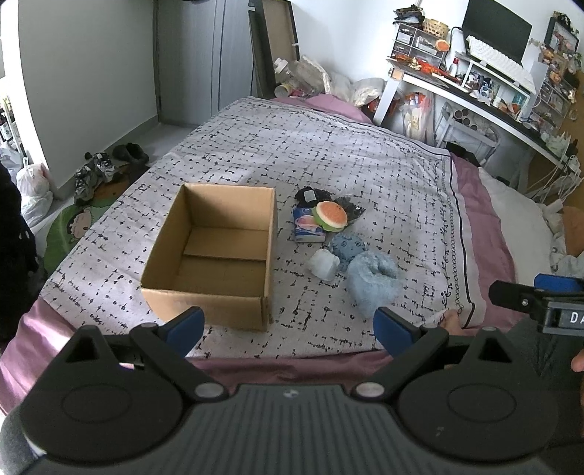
**Question:** Depth check: is the spot at 286,36 in front of the spot at 512,322 from the camera's point of view?
**Answer:** no

**Question:** Depth check: is the spot at 255,191 in front of the spot at 110,155 from the camera's point of view?
**Answer:** yes

**Question:** Depth check: is the spot at 342,50 in front of the spot at 156,276 from the camera's point of view?
**Answer:** no

